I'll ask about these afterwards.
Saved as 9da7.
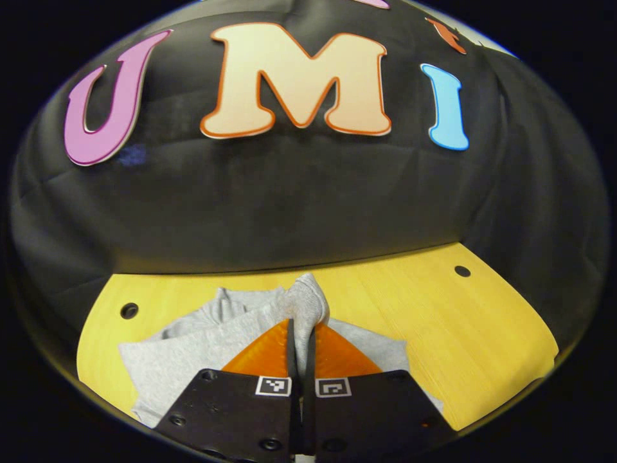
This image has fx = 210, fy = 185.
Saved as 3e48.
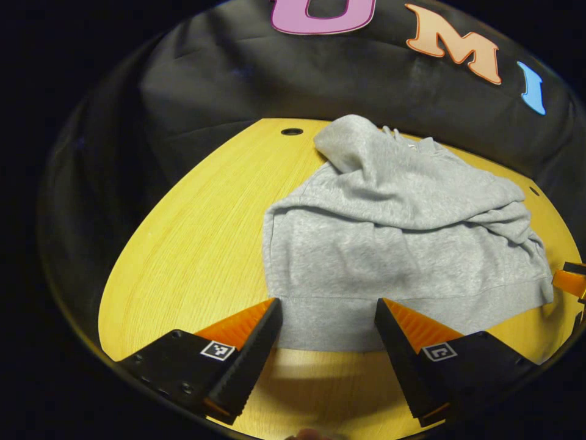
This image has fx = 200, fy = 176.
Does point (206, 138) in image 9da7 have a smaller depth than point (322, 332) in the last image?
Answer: no
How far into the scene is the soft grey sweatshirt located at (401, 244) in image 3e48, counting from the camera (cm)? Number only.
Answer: 16.6
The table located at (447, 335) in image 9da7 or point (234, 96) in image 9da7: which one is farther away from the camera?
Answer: table located at (447, 335) in image 9da7
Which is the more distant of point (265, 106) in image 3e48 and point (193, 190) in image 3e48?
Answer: point (265, 106) in image 3e48
